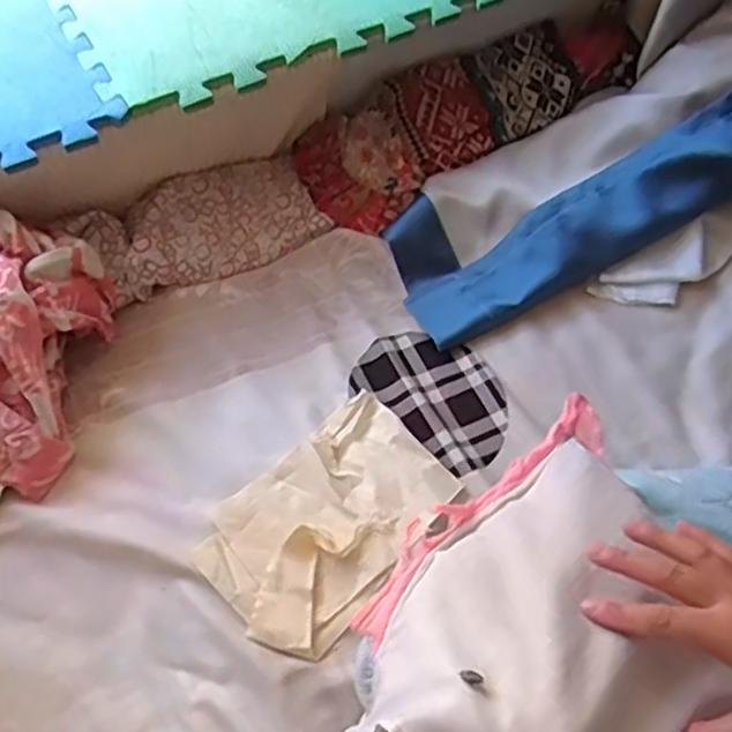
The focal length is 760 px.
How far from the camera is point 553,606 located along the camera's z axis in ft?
1.411

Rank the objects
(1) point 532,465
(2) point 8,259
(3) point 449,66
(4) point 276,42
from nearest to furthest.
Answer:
(1) point 532,465 → (2) point 8,259 → (4) point 276,42 → (3) point 449,66

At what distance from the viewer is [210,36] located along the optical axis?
89.0 cm

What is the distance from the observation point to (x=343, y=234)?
1000 mm

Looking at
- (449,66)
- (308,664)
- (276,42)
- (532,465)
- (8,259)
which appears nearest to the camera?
(532,465)

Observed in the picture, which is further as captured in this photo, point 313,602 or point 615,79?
point 615,79

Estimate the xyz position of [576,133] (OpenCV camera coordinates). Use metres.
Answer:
(0.269, -0.297, 0.975)

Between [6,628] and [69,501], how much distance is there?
0.134 m

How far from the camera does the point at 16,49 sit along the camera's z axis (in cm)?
88.7

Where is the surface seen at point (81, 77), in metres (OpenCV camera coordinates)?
(-0.319, -0.323, 0.857)

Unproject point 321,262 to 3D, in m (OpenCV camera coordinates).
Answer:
(-0.057, -0.132, 0.977)

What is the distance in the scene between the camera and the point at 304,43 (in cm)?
89.3

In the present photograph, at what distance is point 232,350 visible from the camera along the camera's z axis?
890mm

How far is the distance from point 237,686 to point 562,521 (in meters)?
0.367

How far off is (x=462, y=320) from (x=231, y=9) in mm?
466

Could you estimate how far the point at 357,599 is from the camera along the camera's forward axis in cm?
74.0

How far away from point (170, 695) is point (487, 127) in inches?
31.56

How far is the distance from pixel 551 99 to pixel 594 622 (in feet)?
2.734

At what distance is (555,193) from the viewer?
964 millimetres

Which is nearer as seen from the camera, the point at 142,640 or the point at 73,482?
the point at 142,640

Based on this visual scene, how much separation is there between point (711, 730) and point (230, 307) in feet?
2.253

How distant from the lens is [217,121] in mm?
907
